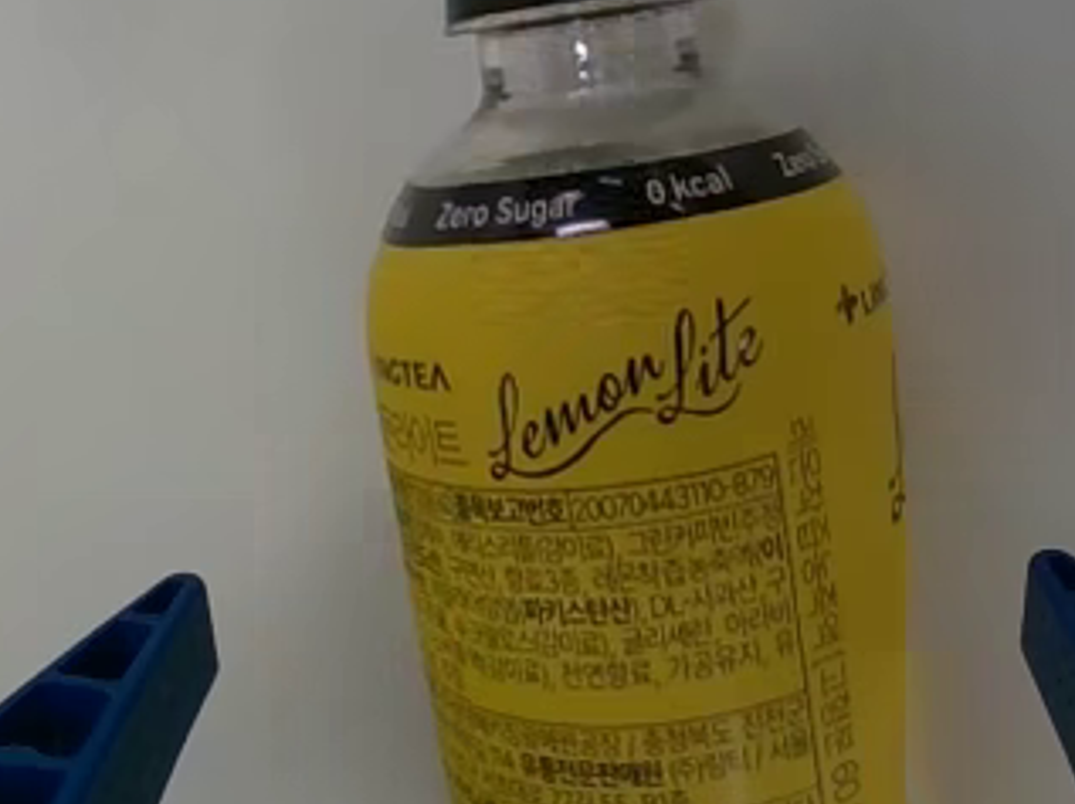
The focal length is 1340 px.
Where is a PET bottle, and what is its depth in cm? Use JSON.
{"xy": [666, 656], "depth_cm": 13.8}
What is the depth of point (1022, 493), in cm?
18.2
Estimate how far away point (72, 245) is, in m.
0.233
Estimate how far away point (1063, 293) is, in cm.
17.4
